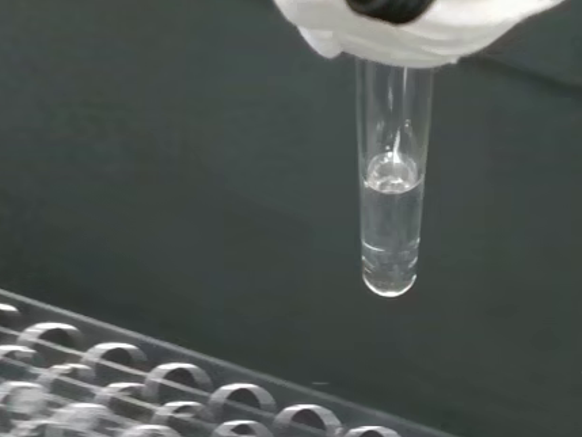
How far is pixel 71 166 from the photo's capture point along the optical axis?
440 mm

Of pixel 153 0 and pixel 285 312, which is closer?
pixel 285 312

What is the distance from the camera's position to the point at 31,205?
0.424 m

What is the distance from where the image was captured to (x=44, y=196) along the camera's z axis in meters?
0.428

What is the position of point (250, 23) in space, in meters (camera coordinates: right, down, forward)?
(-0.025, -0.120, 0.516)

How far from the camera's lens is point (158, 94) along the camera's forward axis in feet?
1.560

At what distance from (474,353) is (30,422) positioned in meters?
0.201

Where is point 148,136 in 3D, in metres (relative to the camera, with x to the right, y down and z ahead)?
(-0.077, -0.045, 0.457)

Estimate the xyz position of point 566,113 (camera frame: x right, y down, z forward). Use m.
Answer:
(0.163, -0.062, 0.492)

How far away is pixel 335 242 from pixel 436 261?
0.172 ft

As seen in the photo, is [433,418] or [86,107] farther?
[86,107]

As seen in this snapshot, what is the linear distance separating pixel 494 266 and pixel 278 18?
0.693ft

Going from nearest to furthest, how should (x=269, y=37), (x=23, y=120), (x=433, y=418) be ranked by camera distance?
1. (x=433, y=418)
2. (x=23, y=120)
3. (x=269, y=37)

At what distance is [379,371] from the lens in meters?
0.382

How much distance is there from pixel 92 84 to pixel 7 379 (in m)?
0.188

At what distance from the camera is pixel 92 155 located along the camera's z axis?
1.462ft

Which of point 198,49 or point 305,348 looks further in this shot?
point 198,49

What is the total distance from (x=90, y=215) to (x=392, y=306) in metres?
0.159

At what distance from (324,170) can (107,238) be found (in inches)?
4.76

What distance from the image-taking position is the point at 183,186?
43.8 cm

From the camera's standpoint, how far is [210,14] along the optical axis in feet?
1.699

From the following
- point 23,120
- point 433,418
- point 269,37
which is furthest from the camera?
point 269,37

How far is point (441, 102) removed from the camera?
0.490 metres
